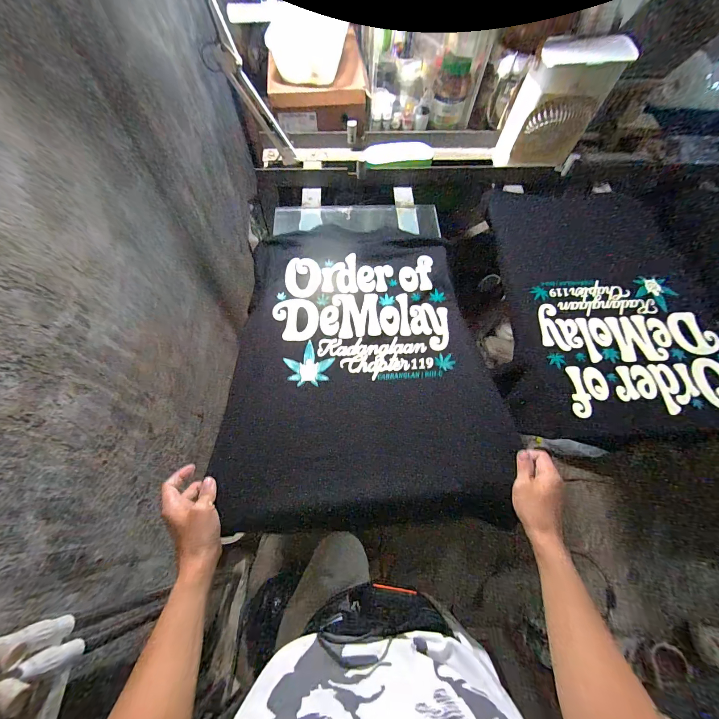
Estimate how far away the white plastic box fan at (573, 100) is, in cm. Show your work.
Edges: (601, 36), (509, 167)
Real size ≈ 40.5 cm
Size in pixels = sqrt((601 - 509)^2 + (167 - 36)^2) = 160 px
Focal length ≈ 320 px
Distance = focal length * real size / size in pixels = 320 * 40.5 / 160 = 81.0 cm
